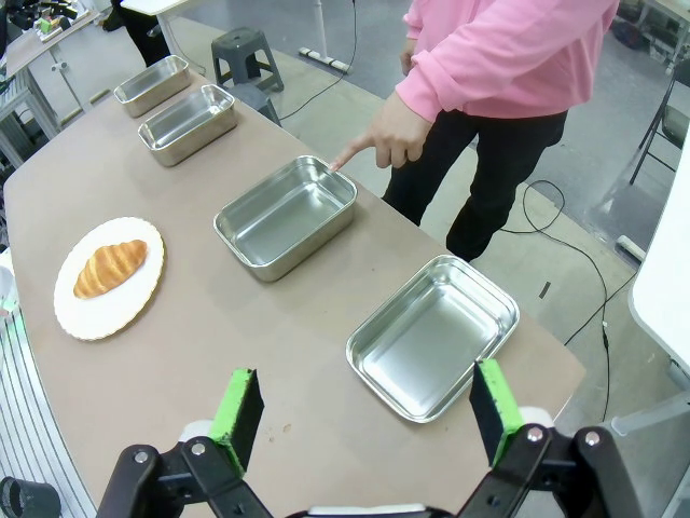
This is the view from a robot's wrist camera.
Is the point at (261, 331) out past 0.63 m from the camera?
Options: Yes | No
No
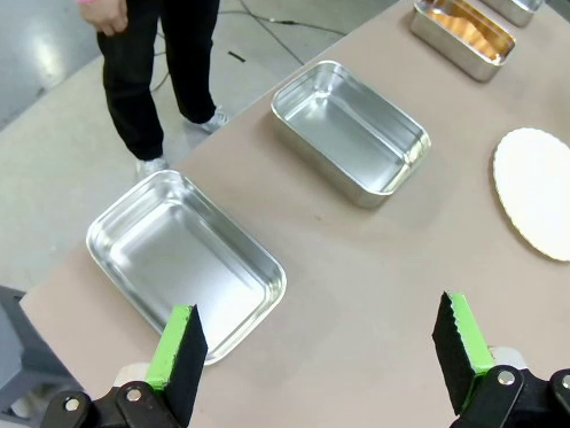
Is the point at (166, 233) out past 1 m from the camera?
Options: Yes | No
No
